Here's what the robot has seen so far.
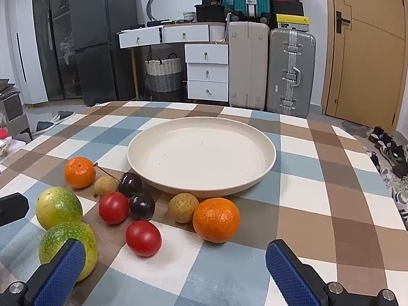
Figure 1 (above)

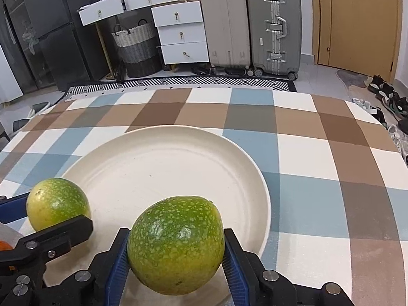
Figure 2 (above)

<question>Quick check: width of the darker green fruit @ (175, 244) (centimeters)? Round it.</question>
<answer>5 centimeters.</answer>
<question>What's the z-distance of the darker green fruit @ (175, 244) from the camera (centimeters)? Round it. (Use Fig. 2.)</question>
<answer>9 centimeters.</answer>
